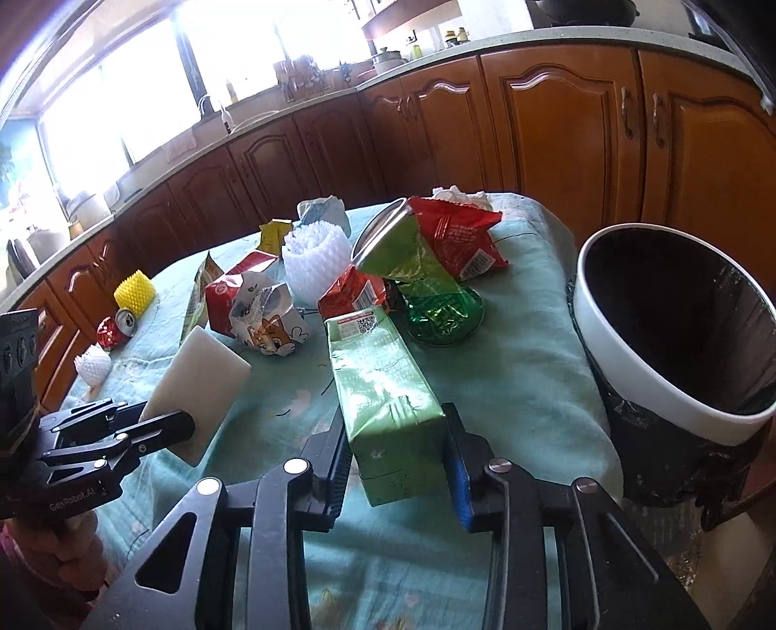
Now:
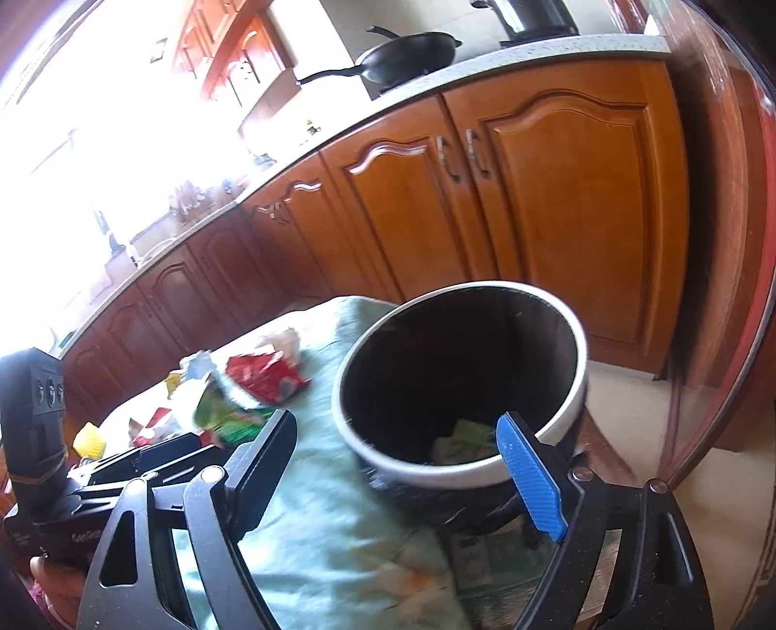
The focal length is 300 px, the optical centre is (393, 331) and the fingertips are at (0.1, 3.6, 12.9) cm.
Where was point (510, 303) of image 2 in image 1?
[718, 271]
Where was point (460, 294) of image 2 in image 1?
[681, 241]
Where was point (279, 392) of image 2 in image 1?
[466, 266]
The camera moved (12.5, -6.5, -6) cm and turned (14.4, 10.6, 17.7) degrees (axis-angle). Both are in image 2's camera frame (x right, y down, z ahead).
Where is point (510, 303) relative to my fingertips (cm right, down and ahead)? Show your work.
Same point in image 1: (718, 271)
Lens distortion: too large to triangulate
Depth by eye ~ 26.8 cm
Right of the camera ~ 11.1 cm
Down from the camera ~ -2.7 cm
Offset = (right, down, depth) - fingertips = (11.1, -2.7, 26.8) - (0.1, 3.6, 12.9) = (11.0, -6.3, 13.9) cm
Between the fingers? no
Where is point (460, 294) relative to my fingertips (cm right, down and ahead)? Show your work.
Same point in image 1: (681, 241)
Lens distortion: too large to triangulate
Depth by eye ~ 29.6 cm
Right of the camera ~ 6.8 cm
Down from the camera ~ -3.7 cm
Offset = (right, down, depth) - fingertips = (6.8, -3.7, 29.6) - (0.1, 3.6, 12.9) = (6.7, -7.3, 16.7) cm
Between the fingers? no
